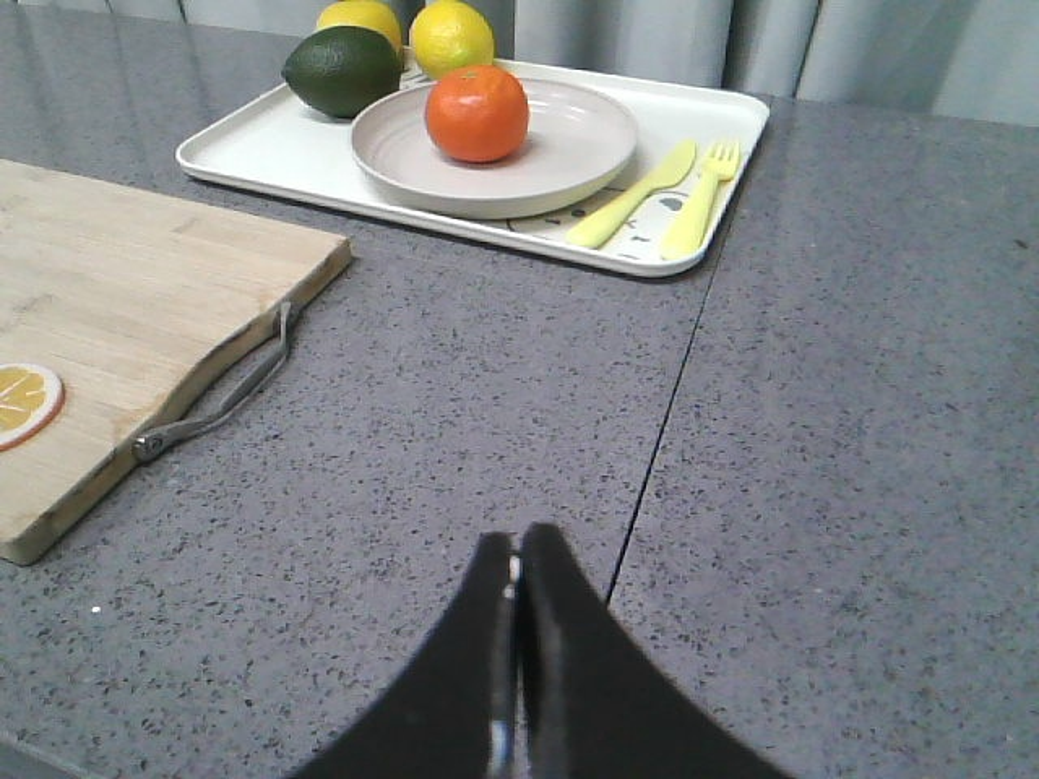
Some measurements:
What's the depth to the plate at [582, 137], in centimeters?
59cm
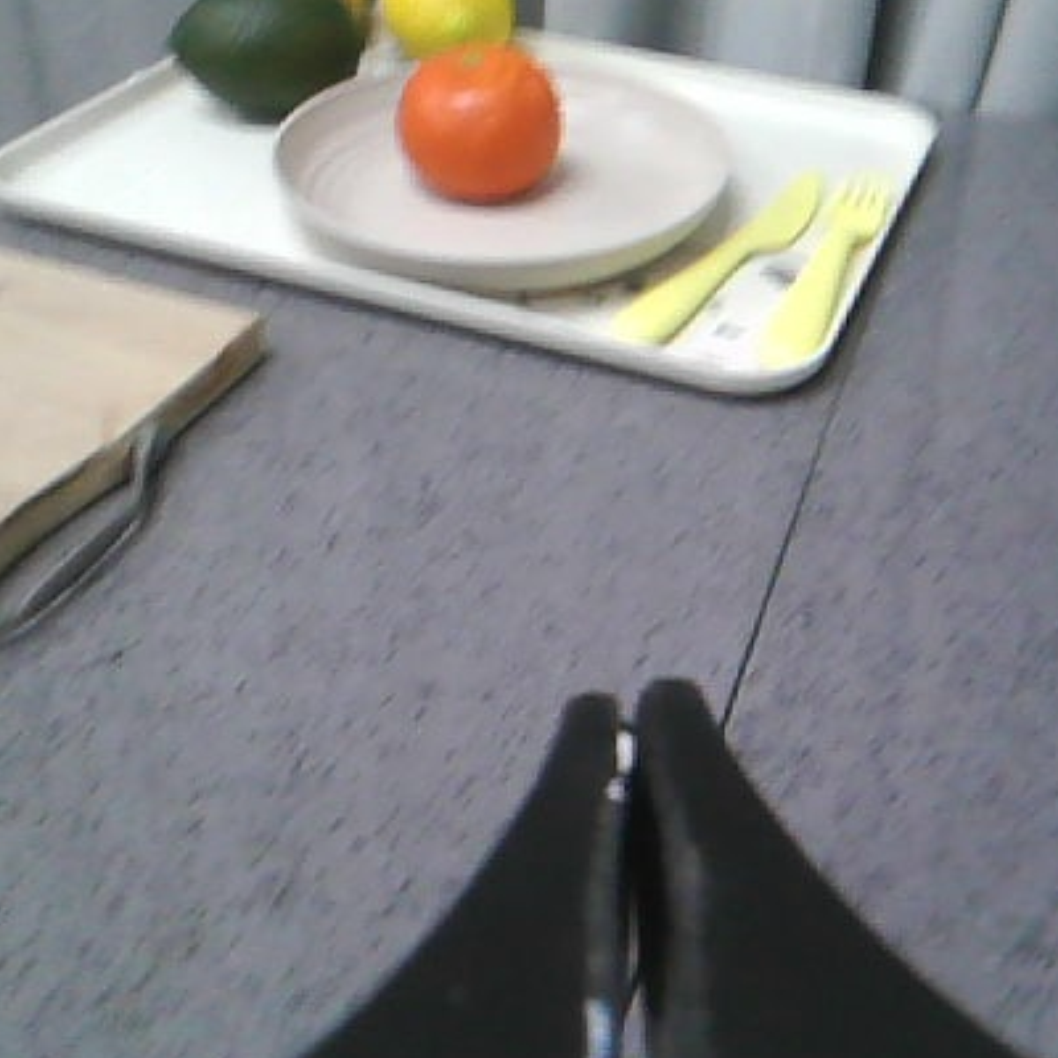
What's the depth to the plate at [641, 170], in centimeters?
61cm
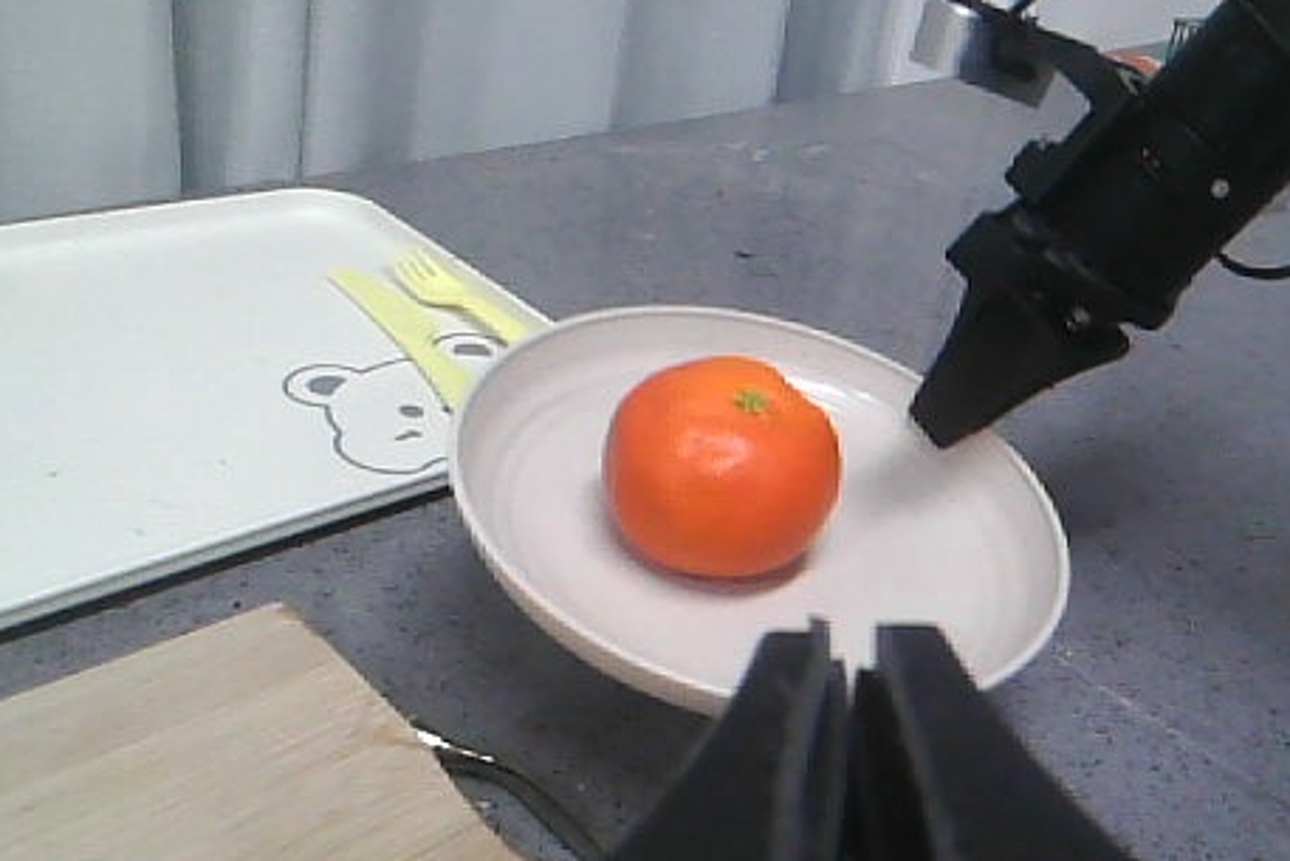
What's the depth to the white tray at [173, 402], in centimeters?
55cm
